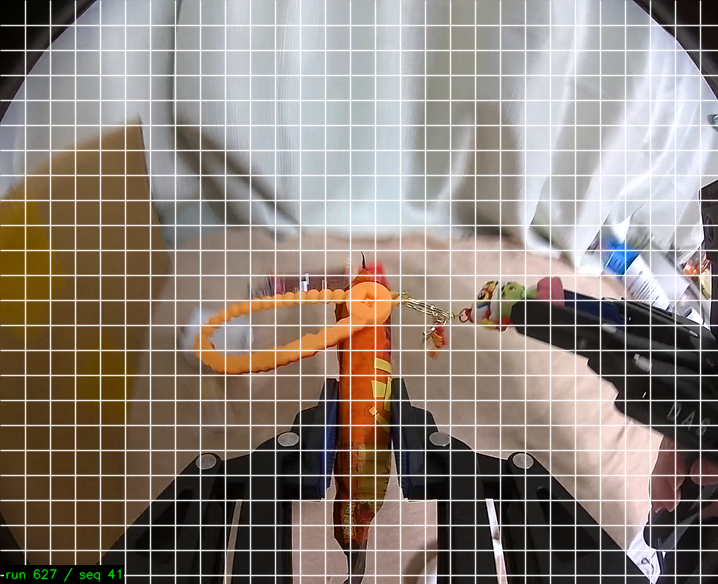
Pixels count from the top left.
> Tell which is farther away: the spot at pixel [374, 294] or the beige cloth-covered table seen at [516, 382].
beige cloth-covered table seen at [516, 382]
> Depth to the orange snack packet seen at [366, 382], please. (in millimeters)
99
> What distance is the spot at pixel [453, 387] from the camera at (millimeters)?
207
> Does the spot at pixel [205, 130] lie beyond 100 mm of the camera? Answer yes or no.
yes
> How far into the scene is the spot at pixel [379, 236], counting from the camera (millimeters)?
326
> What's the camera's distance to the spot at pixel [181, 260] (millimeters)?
266
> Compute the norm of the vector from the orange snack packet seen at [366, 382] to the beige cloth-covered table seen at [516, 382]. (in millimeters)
181
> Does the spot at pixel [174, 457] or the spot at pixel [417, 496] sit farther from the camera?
spot at pixel [174, 457]
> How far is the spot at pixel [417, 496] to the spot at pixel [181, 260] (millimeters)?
317
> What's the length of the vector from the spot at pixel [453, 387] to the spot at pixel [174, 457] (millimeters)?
218
